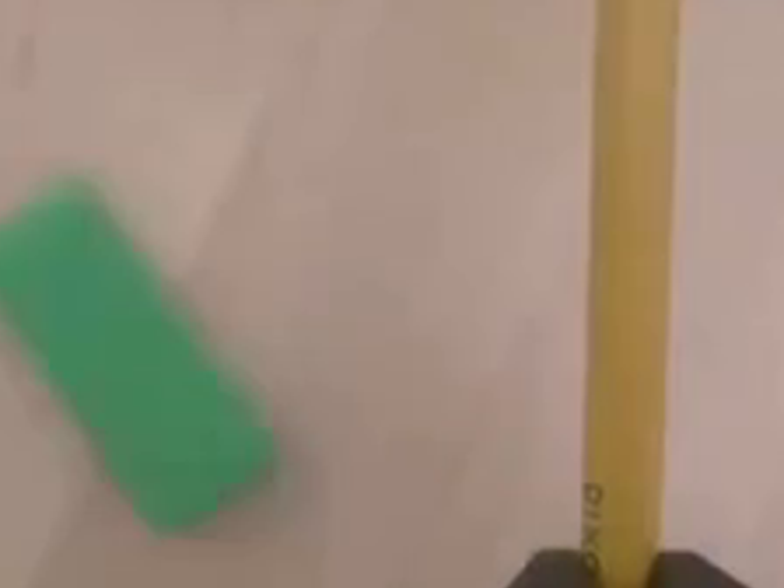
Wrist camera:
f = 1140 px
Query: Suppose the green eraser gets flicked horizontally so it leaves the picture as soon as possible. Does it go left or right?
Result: Left.
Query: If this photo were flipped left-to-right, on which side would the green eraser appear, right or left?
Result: Right.
